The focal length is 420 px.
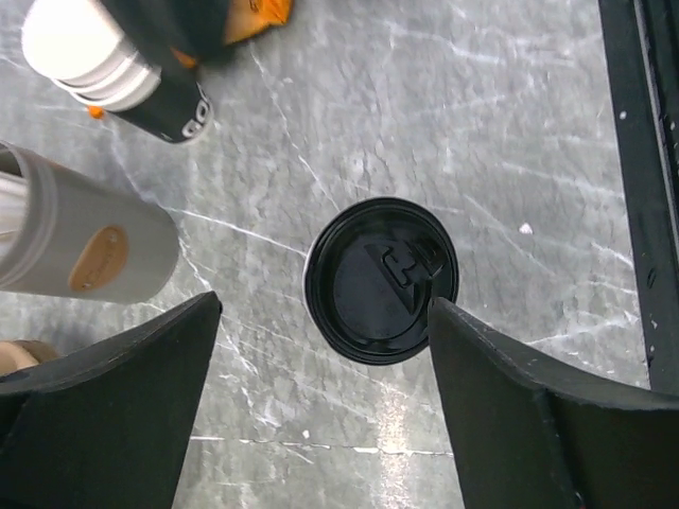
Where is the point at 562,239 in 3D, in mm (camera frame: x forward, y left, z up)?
(321, -175, 14)

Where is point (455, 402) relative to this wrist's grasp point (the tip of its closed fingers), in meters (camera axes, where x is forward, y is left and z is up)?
(-0.032, -0.039, -0.024)

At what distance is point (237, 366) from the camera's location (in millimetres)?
370

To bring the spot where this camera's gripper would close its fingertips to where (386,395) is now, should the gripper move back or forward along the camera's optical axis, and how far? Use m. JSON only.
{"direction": "forward", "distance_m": 0.184}

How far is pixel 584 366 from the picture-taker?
0.302m

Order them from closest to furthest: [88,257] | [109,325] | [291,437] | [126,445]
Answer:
[126,445], [88,257], [291,437], [109,325]

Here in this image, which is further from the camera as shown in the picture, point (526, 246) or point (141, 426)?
point (526, 246)

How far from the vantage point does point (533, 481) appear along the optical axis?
7.2 cm

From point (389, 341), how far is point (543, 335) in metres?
0.150

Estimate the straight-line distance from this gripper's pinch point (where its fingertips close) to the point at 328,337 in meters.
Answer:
0.093

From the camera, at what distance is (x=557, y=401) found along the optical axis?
64 mm

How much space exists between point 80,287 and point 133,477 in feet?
0.926

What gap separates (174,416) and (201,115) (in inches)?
13.78

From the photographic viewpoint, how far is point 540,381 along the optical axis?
76 millimetres

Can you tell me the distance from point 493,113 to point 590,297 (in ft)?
0.551

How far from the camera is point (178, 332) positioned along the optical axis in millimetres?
116

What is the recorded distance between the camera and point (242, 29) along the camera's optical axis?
408mm

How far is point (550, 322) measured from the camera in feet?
1.025

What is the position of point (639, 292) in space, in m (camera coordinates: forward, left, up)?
(0.302, -0.221, -0.026)

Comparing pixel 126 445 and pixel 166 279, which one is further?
pixel 166 279

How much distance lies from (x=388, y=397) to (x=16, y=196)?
0.318 m

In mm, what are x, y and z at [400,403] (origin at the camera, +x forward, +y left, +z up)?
(329, -50, -116)

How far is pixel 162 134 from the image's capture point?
39.2 centimetres

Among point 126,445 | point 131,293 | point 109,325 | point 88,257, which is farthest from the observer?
point 109,325

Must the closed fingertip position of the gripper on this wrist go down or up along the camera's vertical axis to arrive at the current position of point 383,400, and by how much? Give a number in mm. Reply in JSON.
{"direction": "down", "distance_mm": 97}

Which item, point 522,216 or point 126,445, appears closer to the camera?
point 126,445

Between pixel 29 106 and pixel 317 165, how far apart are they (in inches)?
15.11
